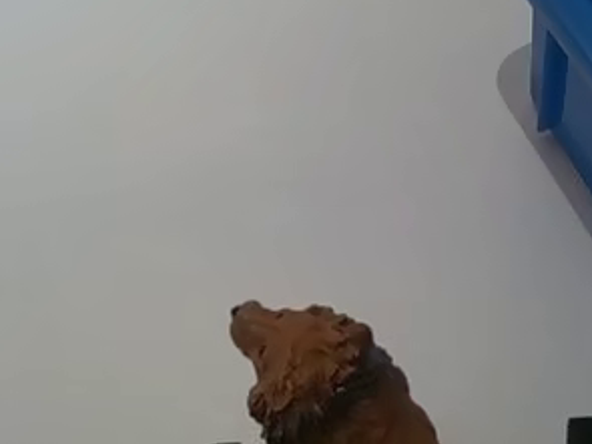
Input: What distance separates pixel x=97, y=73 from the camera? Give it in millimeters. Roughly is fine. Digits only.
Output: 285
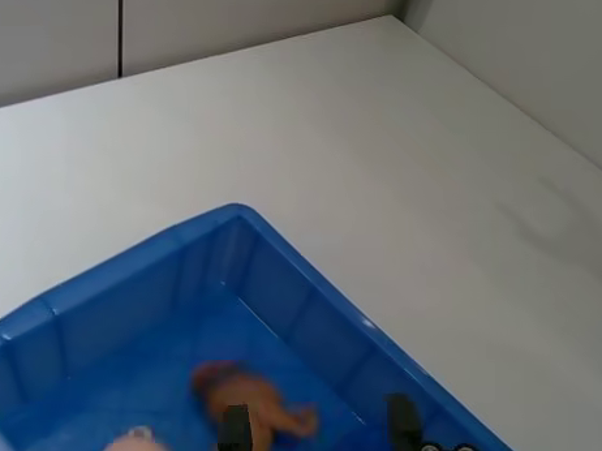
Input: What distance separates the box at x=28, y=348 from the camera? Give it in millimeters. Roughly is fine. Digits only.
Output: 231
